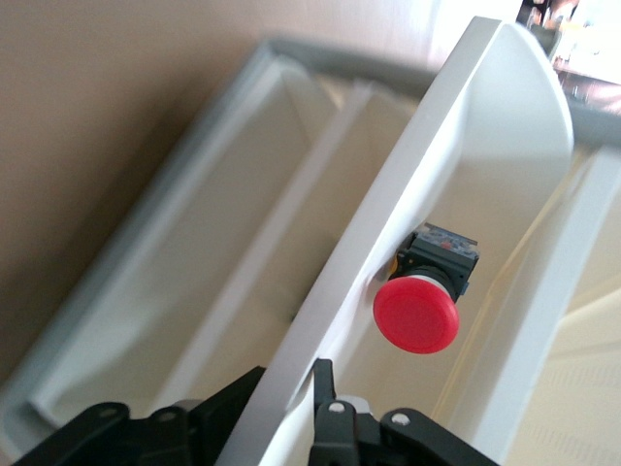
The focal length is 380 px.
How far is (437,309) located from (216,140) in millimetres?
161

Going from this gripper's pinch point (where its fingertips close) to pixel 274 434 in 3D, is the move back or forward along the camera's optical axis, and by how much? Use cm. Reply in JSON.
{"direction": "back", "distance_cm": 4.3}

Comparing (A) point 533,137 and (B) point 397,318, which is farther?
(A) point 533,137

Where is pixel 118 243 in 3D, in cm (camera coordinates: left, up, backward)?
(11.0, -0.3, -21.2)

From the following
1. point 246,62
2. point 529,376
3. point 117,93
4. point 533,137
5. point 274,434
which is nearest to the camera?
point 274,434

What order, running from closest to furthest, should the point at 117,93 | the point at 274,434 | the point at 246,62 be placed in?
1. the point at 274,434
2. the point at 117,93
3. the point at 246,62

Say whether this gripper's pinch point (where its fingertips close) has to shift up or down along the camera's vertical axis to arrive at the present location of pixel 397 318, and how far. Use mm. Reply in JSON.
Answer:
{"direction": "up", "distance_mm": 22}

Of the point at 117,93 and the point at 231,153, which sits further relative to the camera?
the point at 231,153

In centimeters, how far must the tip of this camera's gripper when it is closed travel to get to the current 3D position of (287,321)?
9.5

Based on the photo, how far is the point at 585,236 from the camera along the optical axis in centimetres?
18.3

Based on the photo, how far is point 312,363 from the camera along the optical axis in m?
0.13

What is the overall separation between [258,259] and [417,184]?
8.8 cm

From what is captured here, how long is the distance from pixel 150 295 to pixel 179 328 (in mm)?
40

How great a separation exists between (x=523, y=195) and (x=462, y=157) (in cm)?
4.7

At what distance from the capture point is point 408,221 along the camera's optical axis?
0.20 meters

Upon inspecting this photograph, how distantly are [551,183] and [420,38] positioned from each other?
1.297 ft

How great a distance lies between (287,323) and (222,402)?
0.14 meters

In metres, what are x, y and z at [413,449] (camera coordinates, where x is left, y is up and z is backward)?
(-0.026, -0.055, -0.098)

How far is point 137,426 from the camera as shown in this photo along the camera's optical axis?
0.11 meters

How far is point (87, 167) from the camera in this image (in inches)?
7.59

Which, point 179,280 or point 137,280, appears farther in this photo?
point 179,280

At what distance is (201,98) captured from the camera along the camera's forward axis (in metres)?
0.24

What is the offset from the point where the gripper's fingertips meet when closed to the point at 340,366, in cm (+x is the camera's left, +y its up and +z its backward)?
(-2.5, -0.9, -4.2)

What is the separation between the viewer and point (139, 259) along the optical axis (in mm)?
217

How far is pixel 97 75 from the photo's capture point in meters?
0.18

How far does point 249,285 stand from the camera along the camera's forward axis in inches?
7.75

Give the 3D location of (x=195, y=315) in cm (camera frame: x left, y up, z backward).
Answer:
(8.4, -5.5, -26.7)
